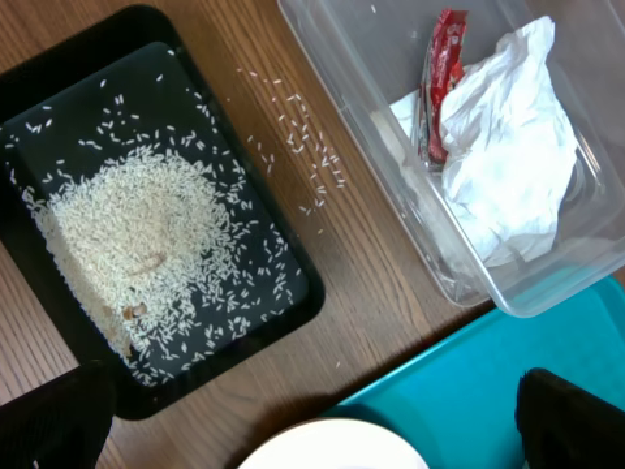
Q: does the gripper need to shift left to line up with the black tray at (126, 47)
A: Yes
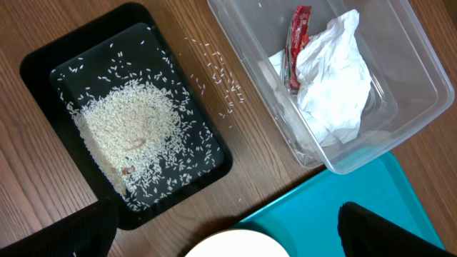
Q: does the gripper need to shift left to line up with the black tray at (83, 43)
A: Yes
